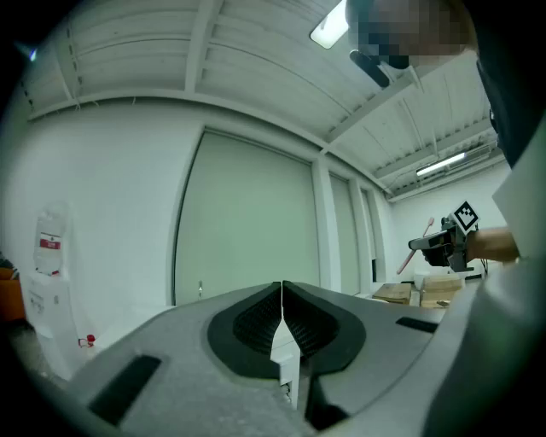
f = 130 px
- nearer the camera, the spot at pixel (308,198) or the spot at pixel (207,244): the spot at pixel (207,244)
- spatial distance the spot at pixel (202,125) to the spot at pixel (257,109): 62 cm
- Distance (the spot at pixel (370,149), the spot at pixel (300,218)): 191 cm
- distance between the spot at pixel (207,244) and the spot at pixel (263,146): 132 cm
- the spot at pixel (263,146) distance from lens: 152 cm
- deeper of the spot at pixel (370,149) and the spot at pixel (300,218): the spot at pixel (370,149)
